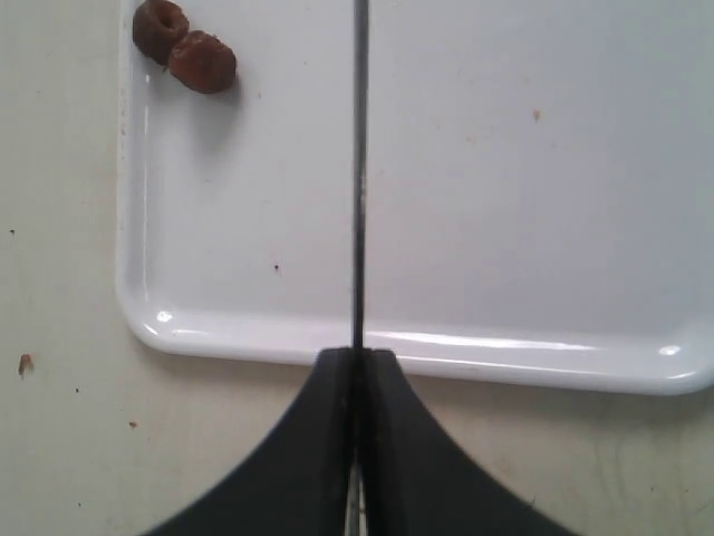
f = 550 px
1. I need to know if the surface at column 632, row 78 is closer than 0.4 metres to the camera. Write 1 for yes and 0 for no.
1
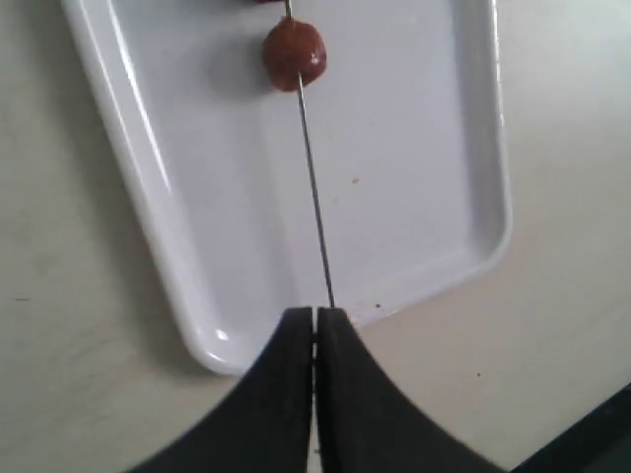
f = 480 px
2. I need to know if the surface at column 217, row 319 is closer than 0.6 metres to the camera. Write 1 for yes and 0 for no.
1
